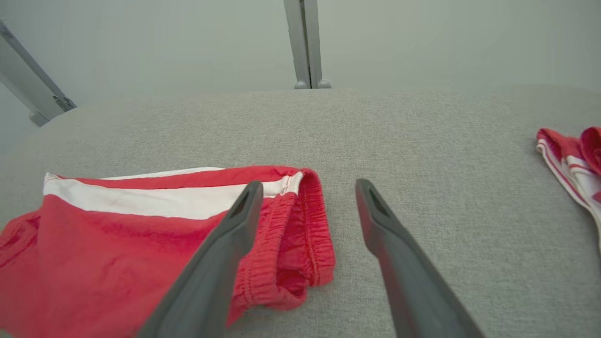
the spot at (511, 145) depth (from camera) = 242 millimeters
estimated depth of the spot at (559, 145) = 214 millimeters
the spot at (511, 145)–the spot at (458, 149) distance = 57 millimeters
sensor-to-spot at (465, 39) distance = 528 millimeters
deeper of the spot at (458, 149) and the spot at (512, 313) = the spot at (458, 149)
the spot at (357, 160) depth (from camera) = 250 millimeters
